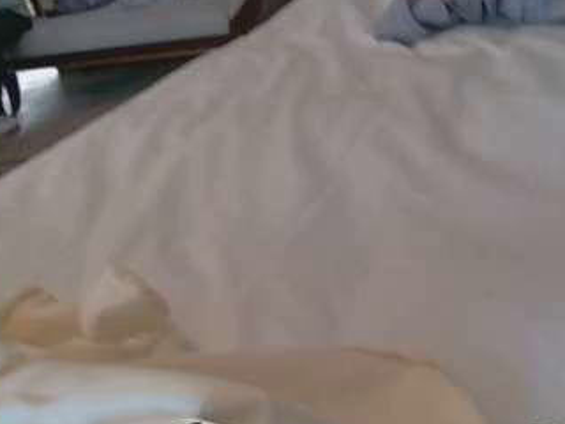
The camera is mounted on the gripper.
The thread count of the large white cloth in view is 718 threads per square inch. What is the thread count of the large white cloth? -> 718 threads per square inch
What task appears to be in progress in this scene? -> The task appears to involve handling or arranging fabric on a large, cloth-covered surface.
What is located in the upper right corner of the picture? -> A crumpled bluish-grey fabric item
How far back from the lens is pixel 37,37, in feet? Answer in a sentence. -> The depth is 12.0 ft.
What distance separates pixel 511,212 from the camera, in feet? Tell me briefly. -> Looks like 1.6 ft.
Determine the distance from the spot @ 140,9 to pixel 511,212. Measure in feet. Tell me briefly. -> About 10.9 ft apart.
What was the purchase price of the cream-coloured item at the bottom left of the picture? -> The price of that item cannot be determined from the photo.
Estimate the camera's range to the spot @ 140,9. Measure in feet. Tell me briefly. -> 11.7 ft from the camera.
